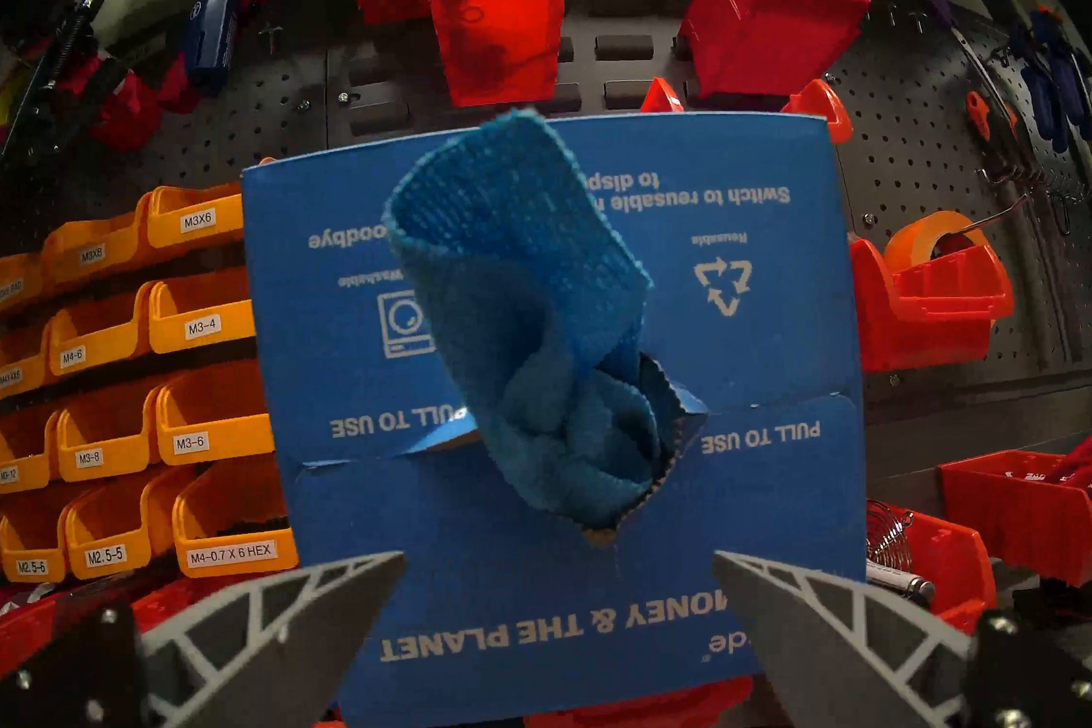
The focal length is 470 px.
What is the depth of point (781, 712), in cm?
33.0
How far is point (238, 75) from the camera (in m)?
0.354
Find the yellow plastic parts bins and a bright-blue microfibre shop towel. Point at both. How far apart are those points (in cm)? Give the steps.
Yellow plastic parts bins: pixel (200, 311), depth: about 28.2 cm
Bright-blue microfibre shop towel: pixel (528, 327), depth: about 9.1 cm
Difference in the image plane: about 23.8 cm
Depth difference = 28.2 - 9.1 = 19.1 cm
Distance = sqrt(difference in the image plane^2 + depth difference^2) = sqrt(23.8^2 + 19.1^2) = 30.5 cm
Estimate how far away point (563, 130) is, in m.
0.127
